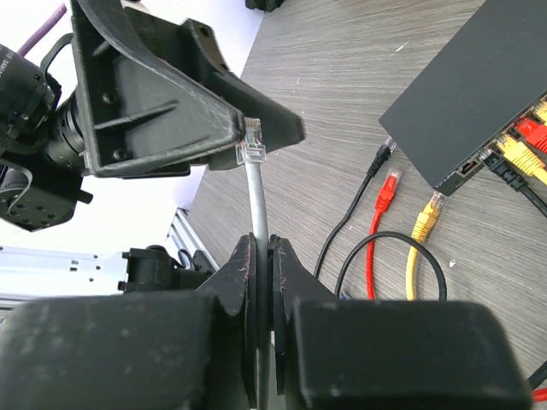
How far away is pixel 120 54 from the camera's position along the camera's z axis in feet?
0.546

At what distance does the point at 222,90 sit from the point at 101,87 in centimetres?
6.4

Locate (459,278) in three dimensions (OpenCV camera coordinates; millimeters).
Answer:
(141, 57, 253)

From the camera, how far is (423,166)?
274mm

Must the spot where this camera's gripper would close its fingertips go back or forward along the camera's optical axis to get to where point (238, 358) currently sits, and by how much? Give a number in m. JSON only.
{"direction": "back", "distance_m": 0.081}

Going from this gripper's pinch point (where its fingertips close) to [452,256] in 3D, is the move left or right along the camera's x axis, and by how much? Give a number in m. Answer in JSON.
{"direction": "right", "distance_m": 0.142}

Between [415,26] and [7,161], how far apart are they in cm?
39.4

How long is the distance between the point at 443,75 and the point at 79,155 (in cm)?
29.3

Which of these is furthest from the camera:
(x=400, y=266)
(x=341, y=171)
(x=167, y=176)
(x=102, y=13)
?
(x=341, y=171)

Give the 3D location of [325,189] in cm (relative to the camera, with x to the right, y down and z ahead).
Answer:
(6.1, -1.9, 40.4)

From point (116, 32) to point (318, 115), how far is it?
32.9 cm

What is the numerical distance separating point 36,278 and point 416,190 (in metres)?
0.458

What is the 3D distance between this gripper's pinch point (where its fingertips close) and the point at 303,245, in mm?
264

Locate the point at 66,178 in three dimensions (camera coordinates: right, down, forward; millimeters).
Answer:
(-168, -21, 268)

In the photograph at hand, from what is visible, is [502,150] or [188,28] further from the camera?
[502,150]

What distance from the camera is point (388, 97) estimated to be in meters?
0.357

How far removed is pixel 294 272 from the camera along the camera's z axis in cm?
10.0

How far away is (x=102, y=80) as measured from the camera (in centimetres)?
16.7

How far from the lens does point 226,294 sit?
0.272ft

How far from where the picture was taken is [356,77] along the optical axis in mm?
407

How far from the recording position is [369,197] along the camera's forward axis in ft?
1.130

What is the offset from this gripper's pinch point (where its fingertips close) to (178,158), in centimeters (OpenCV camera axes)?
(-4.1, -3.9, 0.4)

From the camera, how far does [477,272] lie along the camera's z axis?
244 millimetres

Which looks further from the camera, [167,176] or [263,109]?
[167,176]

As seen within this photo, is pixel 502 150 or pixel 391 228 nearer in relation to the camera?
pixel 502 150

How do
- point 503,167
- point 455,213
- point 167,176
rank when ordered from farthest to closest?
point 455,213 > point 503,167 > point 167,176

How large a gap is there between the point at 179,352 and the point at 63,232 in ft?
2.731
